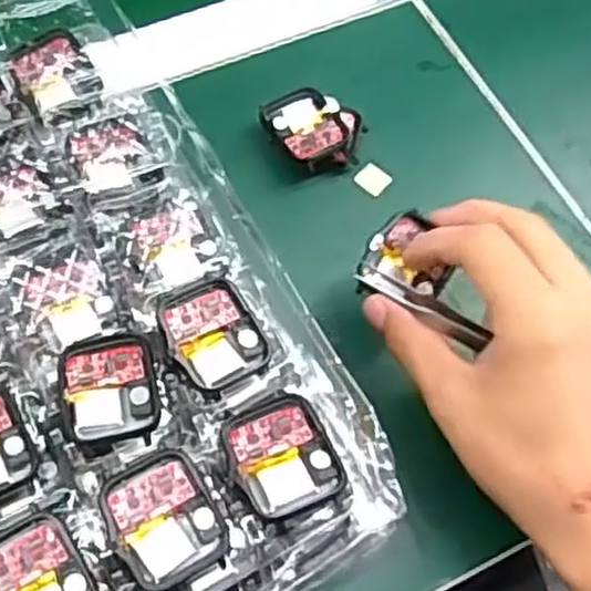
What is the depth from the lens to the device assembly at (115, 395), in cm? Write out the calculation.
Opposite edges: (111, 335), (110, 440)
Real span across the line of sight: about 4.1 cm
Apparent span = sqrt((111 - 110)^2 + (440 - 335)^2) = 105 px
Focal length: about 790 px
Distance from the camera = focal length * real span / apparent span = 790 * 4.1 / 105 = 30.8 cm
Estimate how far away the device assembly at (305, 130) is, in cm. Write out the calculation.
Opposite edges: (263, 127), (365, 127)
Real span across the line of sight: about 5.6 cm
Apparent span = 365 - 263 = 102 px
Distance from the camera = focal length * real span / apparent span = 790 * 5.6 / 102 = 43.4 cm
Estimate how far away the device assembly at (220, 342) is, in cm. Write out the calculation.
Opposite edges: (188, 289), (235, 383)
Real span across the line of sight: about 4.3 cm
Apparent span = sqrt((235 - 188)^2 + (383 - 289)^2) = 105 px
Distance from the camera = focal length * real span / apparent span = 790 * 4.3 / 105 = 32.4 cm
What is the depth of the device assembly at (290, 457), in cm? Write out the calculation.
Opposite edges: (253, 409), (301, 510)
Real span across the line of sight: about 4.2 cm
Apparent span = sqrt((301 - 253)^2 + (510 - 409)^2) = 112 px
Distance from the camera = focal length * real span / apparent span = 790 * 4.2 / 112 = 29.6 cm
